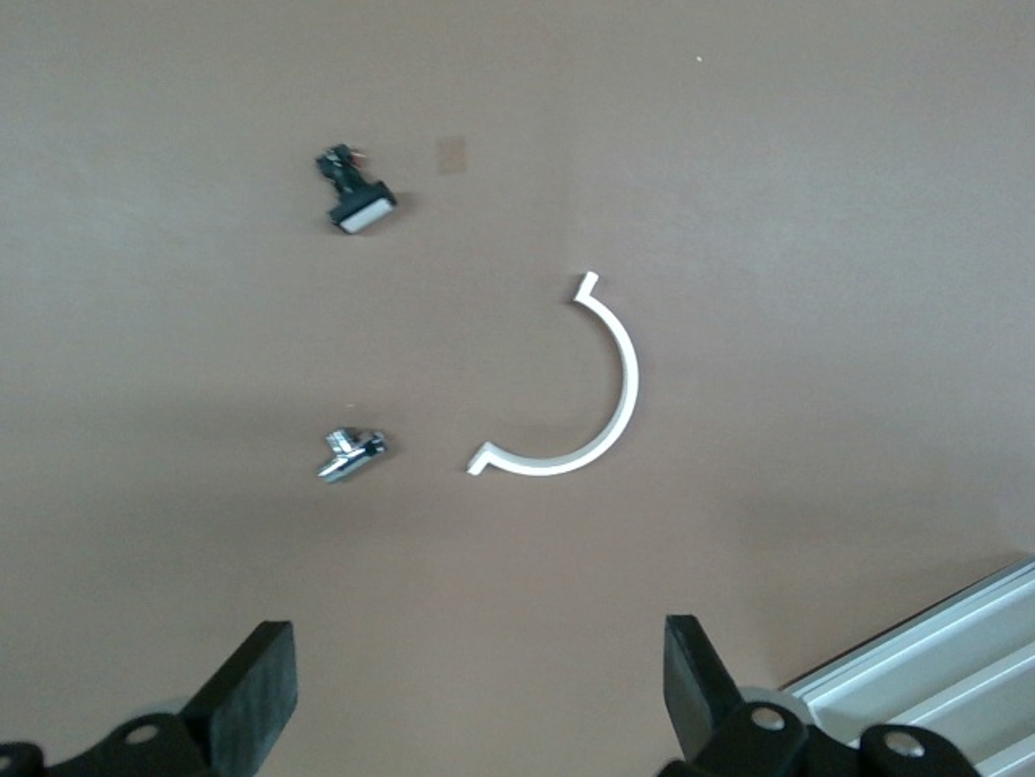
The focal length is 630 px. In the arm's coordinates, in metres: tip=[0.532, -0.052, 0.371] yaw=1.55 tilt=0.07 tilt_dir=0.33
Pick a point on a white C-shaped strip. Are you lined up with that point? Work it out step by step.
White C-shaped strip: at (490, 454)
Going straight down, the gripper lands at: (499, 399)
Error right in the picture ≈ -0.008 m
Error up in the picture ≈ -0.045 m
Picture right, in the arm's axes = (cos(yaw), sin(yaw)) = (cos(1.55), sin(1.55)) = (0.021, 1.000)
Picture up, in the arm's axes = (-sin(yaw), cos(yaw)) = (-1.000, 0.021)
Move = error right × picture right + error up × picture up = -0.008 × (0.021, 1.000) + (-0.045) × (-1.000, 0.021) = (0.045, -0.009) m
New position = tip + move = (0.532, -0.052) + (0.045, -0.009) = (0.577, -0.061) m
Distance to move = √(0.045² + (-0.009)²) = 0.046 m
Lined up (within 0.02 m)? 0.046 ≥ 0.02, so no
